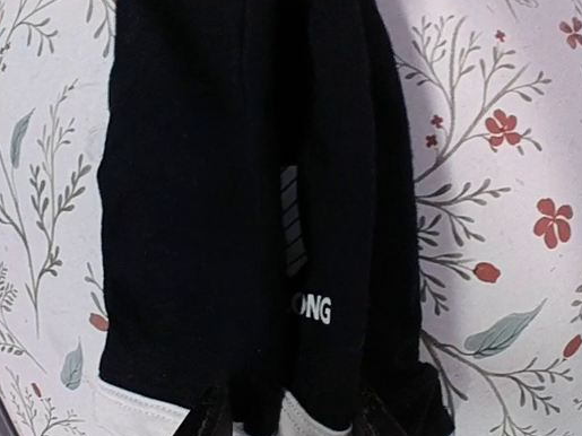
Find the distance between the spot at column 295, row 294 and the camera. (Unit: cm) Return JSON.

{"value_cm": 10.1}

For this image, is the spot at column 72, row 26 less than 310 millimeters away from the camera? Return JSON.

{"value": true}

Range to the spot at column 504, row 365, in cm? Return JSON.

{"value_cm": 11.5}

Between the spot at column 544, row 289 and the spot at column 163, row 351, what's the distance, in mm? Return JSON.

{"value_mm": 130}

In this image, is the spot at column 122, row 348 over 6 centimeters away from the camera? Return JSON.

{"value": true}

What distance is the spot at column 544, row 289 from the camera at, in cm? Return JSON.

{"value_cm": 11.1}

